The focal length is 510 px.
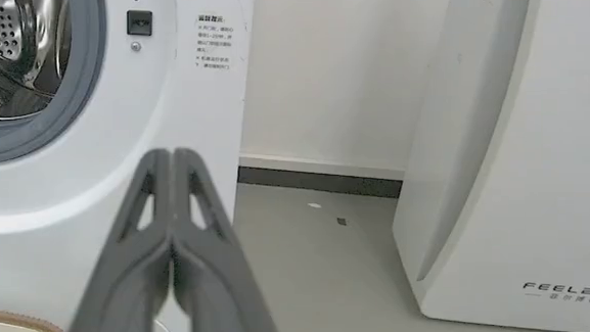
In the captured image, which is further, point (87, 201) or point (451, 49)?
point (451, 49)

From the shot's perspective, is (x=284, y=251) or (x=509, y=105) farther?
(x=284, y=251)

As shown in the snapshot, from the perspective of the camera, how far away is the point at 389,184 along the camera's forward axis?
1.100 m

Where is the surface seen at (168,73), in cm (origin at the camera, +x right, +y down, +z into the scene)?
(-11.1, -8.3, 43.5)

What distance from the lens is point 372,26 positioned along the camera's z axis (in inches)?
36.73

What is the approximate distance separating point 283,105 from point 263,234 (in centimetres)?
25.2

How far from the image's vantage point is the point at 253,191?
1.087 meters

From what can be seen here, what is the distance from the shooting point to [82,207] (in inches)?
19.49

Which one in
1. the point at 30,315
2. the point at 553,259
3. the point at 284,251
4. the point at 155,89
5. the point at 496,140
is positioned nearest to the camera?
the point at 155,89

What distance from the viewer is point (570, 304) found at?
0.819 metres

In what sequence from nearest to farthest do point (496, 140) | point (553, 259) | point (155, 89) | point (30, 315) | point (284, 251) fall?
point (155, 89) → point (30, 315) → point (496, 140) → point (553, 259) → point (284, 251)

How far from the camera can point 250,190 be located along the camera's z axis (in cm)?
108.5

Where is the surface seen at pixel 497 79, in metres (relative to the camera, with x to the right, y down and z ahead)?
(0.233, -0.105, 0.664)

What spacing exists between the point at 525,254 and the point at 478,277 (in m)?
0.067

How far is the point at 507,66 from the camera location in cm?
65.4

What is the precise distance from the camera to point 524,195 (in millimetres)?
704

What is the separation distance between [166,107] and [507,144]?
418 millimetres

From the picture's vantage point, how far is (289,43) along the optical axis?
3.083 feet

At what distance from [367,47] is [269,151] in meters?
0.277

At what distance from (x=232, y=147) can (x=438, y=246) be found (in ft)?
1.464

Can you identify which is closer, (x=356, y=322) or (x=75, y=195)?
(x=75, y=195)

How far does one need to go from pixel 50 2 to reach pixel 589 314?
3.043 feet

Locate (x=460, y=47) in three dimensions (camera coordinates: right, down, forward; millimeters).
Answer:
(213, -158, 728)
